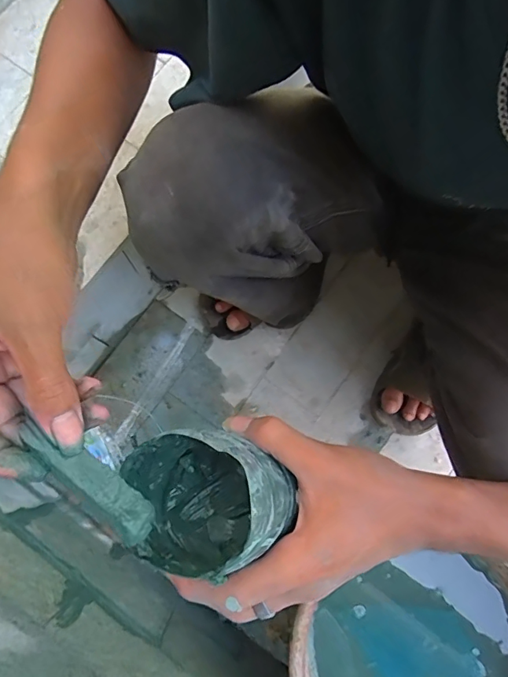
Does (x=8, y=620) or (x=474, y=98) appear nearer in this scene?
(x=474, y=98)

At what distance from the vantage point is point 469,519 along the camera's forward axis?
9.68 inches

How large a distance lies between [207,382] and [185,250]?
39.9 cm

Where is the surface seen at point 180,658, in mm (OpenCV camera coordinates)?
(-76, 332, 481)

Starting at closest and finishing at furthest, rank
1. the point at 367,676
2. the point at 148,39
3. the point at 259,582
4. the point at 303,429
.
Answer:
the point at 259,582, the point at 148,39, the point at 367,676, the point at 303,429

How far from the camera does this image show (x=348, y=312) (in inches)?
28.16

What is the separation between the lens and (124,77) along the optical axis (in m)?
0.33

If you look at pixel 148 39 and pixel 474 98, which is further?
pixel 148 39

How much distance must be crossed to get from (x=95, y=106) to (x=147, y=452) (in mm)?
220

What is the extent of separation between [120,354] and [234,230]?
431 mm

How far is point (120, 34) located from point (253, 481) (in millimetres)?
319

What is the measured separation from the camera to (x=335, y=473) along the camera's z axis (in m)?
0.25

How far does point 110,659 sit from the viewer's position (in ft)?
1.33

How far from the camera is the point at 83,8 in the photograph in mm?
323

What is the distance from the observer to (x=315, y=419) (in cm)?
68.4

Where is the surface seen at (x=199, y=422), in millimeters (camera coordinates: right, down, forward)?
(-80, 123, 678)

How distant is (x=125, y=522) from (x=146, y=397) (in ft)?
1.56

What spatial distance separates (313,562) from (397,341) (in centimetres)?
52.3

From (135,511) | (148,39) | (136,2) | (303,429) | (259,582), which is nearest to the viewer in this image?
(135,511)

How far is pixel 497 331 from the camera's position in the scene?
14.01 inches

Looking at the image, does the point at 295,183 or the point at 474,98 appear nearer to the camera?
the point at 474,98

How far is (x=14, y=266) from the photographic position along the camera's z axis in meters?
0.21

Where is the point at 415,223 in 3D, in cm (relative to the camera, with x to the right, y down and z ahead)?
(17.4, -12.5, 50.0)
